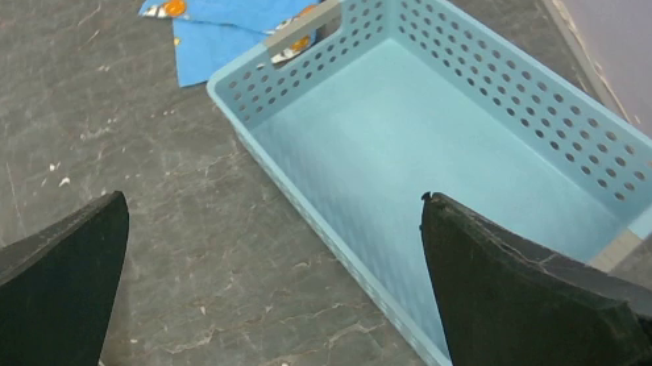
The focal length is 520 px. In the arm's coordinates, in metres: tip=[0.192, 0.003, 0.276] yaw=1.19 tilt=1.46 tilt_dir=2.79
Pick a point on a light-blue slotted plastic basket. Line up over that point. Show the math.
Light-blue slotted plastic basket: pixel (412, 103)
Spot straight below the gripper: (346, 360)
Error right in the picture ≈ 0.078 m
Error up in the picture ≈ 0.223 m
Picture right, in the arm's axes = (cos(yaw), sin(yaw)) = (cos(1.19), sin(1.19)) = (0.372, 0.928)
Picture up, in the arm's axes = (-sin(yaw), cos(yaw)) = (-0.928, 0.372)
Move = error right × picture right + error up × picture up = 0.078 × (0.372, 0.928) + 0.223 × (-0.928, 0.372) = (-0.178, 0.155) m
New position = tip + move = (0.192, 0.003) + (-0.178, 0.155) = (0.014, 0.158) m
Distance to move = √((-0.178)² + 0.155²) = 0.236 m
Already lined up (within 0.02 m)? 0.236 ≥ 0.02, so no
